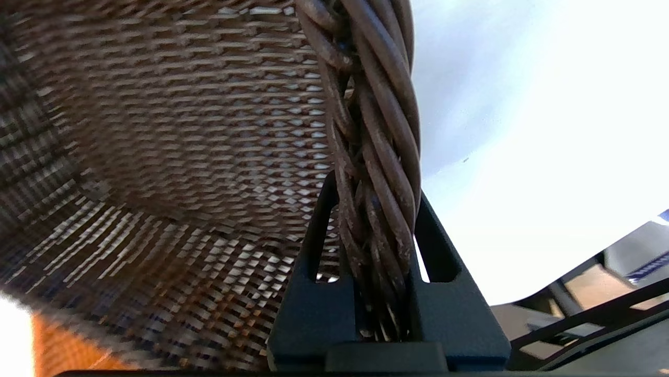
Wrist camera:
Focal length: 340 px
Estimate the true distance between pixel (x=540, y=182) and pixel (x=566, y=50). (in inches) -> Roughly 3.5 in.
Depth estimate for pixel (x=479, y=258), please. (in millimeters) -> About 285 mm.
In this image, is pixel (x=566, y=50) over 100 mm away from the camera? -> yes
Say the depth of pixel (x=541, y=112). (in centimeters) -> Close to 22.1 cm.
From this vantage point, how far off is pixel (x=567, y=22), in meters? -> It's 0.195 m away.
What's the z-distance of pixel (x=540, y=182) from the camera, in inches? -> Roughly 9.6 in.
